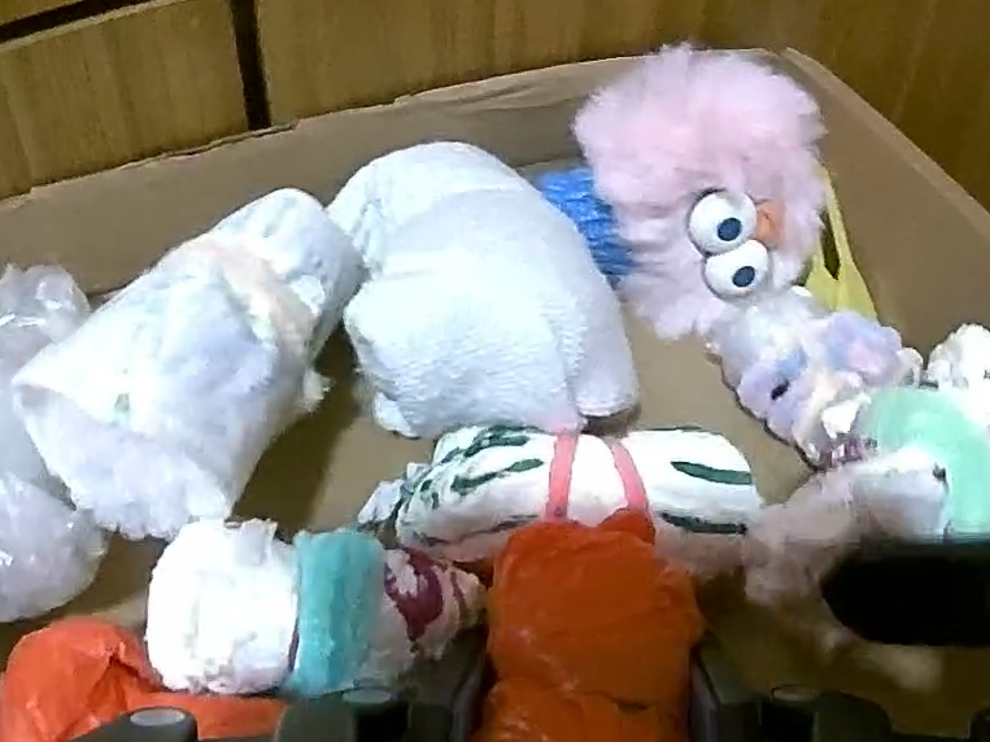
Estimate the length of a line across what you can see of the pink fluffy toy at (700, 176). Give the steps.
Real size ≈ 6.0 cm
Edge pixels: (623, 73), (783, 286)
Apparent size = √((783 − 623)² + (286 − 73)²) = 266 px
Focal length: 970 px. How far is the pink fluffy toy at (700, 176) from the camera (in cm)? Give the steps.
Depth = focal length × real size ÷ apparent size = 970 × 6.0 ÷ 266 = 21.9 cm
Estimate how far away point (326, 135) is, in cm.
20.6
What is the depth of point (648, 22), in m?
0.226
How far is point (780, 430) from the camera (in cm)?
19.0
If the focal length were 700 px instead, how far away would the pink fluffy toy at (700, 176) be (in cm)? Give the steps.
Depth = focal length × real size ÷ apparent size = 700 × 6.0 ÷ 266 = 15.8 cm
